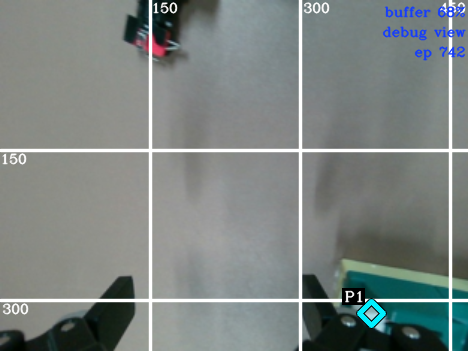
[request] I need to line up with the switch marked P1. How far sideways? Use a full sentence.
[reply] For the fingers to line up with the switch marked P1, the hand should shift 84 mm right.
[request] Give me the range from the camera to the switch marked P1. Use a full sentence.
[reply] Measured from the camera, the switch marked P1 is 151 mm away.
